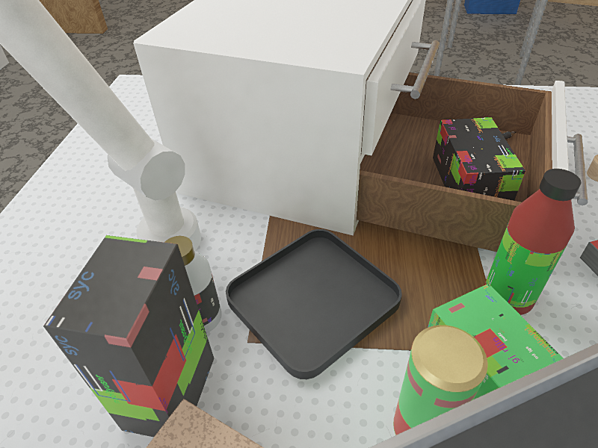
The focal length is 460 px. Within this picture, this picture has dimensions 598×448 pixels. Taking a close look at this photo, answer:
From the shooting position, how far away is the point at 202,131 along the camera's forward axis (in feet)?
1.88

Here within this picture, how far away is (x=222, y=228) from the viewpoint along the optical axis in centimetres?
62.2

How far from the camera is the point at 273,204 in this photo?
617 mm

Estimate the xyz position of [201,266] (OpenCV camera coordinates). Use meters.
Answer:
(-0.096, 0.042, 0.456)

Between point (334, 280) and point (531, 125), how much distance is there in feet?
1.38

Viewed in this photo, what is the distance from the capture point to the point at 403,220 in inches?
22.75

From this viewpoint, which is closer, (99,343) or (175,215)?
(99,343)

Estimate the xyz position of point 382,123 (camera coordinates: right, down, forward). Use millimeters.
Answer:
(99, -119, 546)

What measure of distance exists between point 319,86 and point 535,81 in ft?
7.23

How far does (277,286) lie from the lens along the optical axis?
1.779 ft

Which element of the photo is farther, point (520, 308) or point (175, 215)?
point (175, 215)

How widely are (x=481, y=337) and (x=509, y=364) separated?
0.102ft

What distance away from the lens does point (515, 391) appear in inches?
9.60

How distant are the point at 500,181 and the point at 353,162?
192 mm

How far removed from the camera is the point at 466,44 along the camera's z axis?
8.544 feet

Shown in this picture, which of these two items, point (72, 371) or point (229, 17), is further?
point (229, 17)

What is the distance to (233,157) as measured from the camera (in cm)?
58.5
